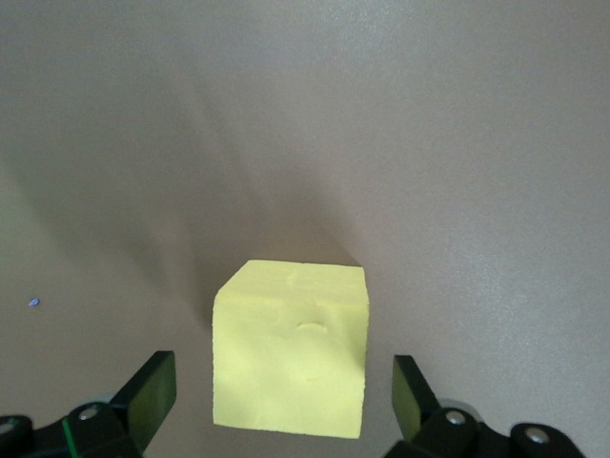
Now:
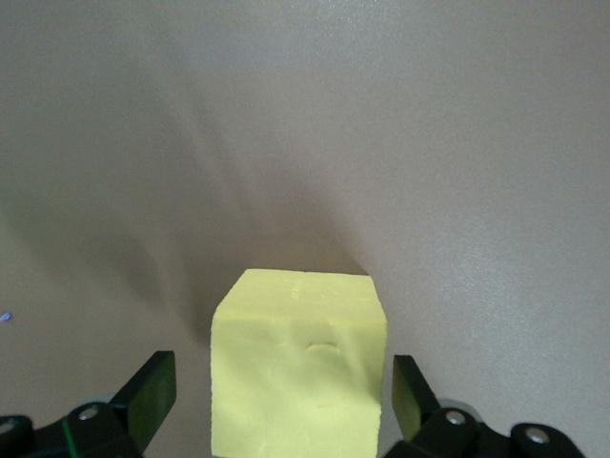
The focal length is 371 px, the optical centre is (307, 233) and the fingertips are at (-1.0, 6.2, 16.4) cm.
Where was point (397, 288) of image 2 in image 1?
[388, 279]
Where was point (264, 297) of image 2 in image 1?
[261, 282]
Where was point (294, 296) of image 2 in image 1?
[289, 282]
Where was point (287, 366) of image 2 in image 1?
[279, 343]
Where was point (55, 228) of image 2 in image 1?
[77, 222]
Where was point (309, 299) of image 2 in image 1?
[302, 285]
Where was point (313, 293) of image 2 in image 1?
[306, 280]
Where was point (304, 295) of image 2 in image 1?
[298, 282]
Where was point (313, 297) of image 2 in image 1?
[306, 283]
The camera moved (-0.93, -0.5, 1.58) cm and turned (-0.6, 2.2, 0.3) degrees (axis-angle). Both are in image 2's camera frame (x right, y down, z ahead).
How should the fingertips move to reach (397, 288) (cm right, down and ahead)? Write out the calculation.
Same point in image 1: (388, 279)
Lens distortion: small
With the camera's turn undone = (388, 279) rotated by (0.6, -2.2, -0.3) degrees = (373, 274)
Parallax in x = 373 - 397 = -24 px
Pixels from centre = 373 - 307 = 66 px
Depth = (focal length · move right - pixels from centre · move ahead) / parallax = (371 · (-0.93) - 66 · 1.58) / (-24) = (-345.03 - 104.28) / (-24) = -449.31 / (-24) = 18.7 cm
Right of the camera = (x - centre x) · depth / focal length = (397 - 307) · 18.7 / 371 = 4.5 cm
Down from the camera = (y - centre y) · depth / focal length = (288 - 233) · 18.7 / 371 = 2.8 cm
From the fingertips = (right, down, depth) - fingertips = (4.5, 2.8, 18.7) - (-1.0, 6.2, 16.4) = (5.5, -3.4, 2.3) cm
Between the fingers? no
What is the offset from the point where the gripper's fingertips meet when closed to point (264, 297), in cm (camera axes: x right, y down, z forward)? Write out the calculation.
Same point in image 1: (261, 282)
Lens distortion: small
With the camera's turn undone = (261, 282) rotated by (0.6, -2.2, -0.3) degrees = (247, 279)
Parallax in y = 279 - 297 = -18 px
Pixels from centre = 279 - 233 = 46 px
Depth = (focal length · move down - pixels from centre · move ahead) / parallax = (371 · (-0.5) - 46 · 1.58) / (-18) = (-185.5 - 72.68) / (-18) = -258.18 / (-18) = 14.3 cm
Right of the camera = (x - centre x) · depth / focal length = (264 - 307) · 14.3 / 371 = -1.7 cm
Down from the camera = (y - centre y) · depth / focal length = (297 - 233) · 14.3 / 371 = 2.5 cm
From the fingertips = (right, down, depth) - fingertips = (-1.7, 2.5, 14.3) - (-1.0, 6.2, 16.4) = (-0.7, -3.7, -2.1) cm
Between the fingers? no
